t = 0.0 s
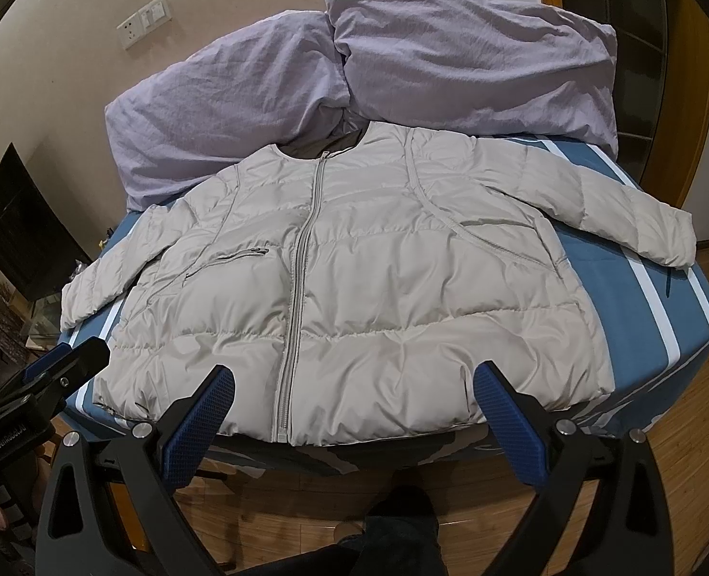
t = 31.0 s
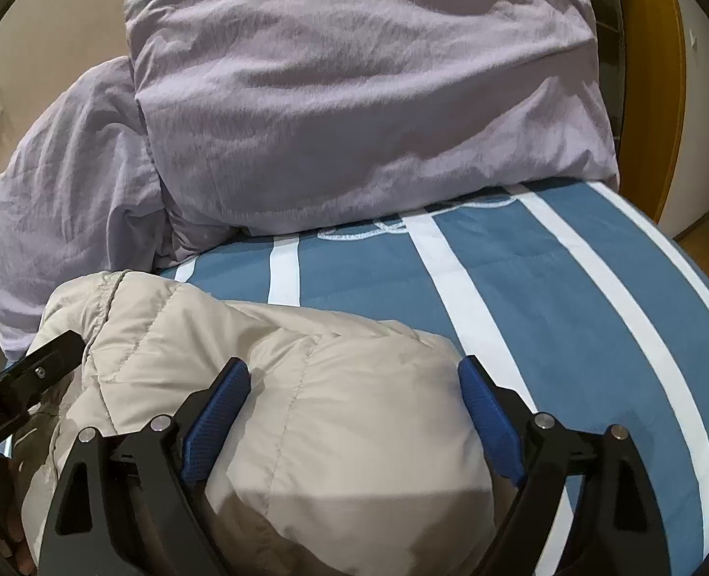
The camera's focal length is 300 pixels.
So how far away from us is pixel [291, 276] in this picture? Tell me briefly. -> Measured from the camera, pixel [291, 276] is 25.2 centimeters away.
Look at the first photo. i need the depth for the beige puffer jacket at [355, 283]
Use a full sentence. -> The range from the camera to the beige puffer jacket at [355, 283] is 26.8 centimeters.
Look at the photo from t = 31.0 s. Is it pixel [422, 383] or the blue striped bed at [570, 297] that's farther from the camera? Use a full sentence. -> Out of pixel [422, 383] and the blue striped bed at [570, 297], the one further from the camera is the blue striped bed at [570, 297].
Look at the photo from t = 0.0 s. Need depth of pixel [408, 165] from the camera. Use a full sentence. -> Judging by eye, pixel [408, 165] is 40.4 centimeters from the camera.
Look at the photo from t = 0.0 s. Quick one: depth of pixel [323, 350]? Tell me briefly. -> Pixel [323, 350] lies at roughly 24.2 centimeters from the camera.
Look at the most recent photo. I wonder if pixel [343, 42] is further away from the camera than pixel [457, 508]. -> yes
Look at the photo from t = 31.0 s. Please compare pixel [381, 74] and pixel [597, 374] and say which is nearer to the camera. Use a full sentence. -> Looking at pixel [381, 74] and pixel [597, 374], the camera sits closer to pixel [597, 374].
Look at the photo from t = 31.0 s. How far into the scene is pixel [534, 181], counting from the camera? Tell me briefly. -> Pixel [534, 181] lies at roughly 28.7 centimeters from the camera.
